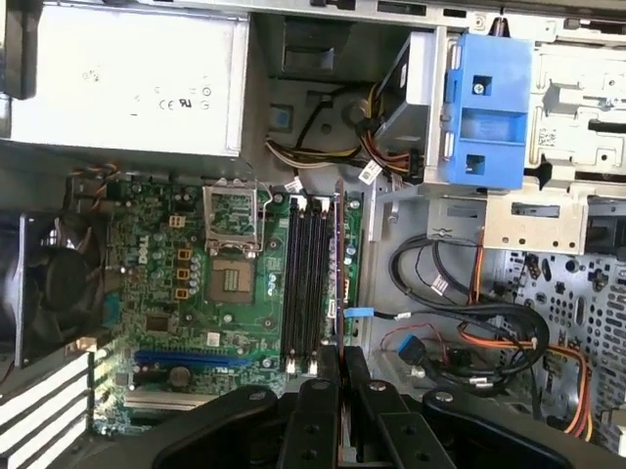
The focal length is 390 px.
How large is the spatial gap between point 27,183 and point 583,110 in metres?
0.345

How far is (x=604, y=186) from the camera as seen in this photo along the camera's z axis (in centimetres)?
22.3

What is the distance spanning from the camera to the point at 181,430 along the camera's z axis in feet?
0.294

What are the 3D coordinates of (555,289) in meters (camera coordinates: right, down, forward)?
(0.195, 0.041, 0.310)

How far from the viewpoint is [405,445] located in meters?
0.080

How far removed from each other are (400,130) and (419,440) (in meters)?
0.236

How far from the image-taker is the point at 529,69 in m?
0.209

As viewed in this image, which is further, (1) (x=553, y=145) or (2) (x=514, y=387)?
(2) (x=514, y=387)

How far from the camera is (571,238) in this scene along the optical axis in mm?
223

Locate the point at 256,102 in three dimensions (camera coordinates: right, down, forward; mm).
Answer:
(-40, -95, 269)

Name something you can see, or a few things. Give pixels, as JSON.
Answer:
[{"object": "ram", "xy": [339, 265]}]

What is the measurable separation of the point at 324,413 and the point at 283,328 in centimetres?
27.4

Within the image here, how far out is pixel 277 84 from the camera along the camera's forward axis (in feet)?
1.198

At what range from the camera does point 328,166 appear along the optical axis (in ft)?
1.219

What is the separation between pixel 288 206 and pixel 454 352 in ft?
0.682

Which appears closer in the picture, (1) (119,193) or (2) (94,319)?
(2) (94,319)

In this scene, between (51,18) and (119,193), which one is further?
(119,193)

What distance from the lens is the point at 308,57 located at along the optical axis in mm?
221
